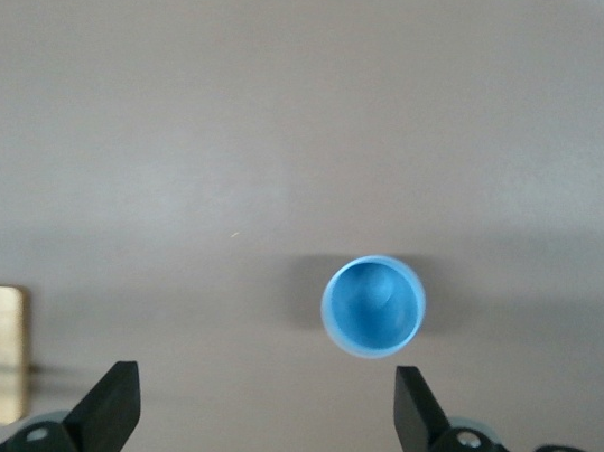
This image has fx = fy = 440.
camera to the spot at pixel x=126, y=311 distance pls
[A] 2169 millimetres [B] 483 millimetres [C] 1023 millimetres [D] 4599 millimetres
[B]

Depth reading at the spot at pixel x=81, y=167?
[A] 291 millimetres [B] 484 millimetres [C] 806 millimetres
[B]

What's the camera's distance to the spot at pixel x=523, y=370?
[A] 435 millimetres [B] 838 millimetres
[A]

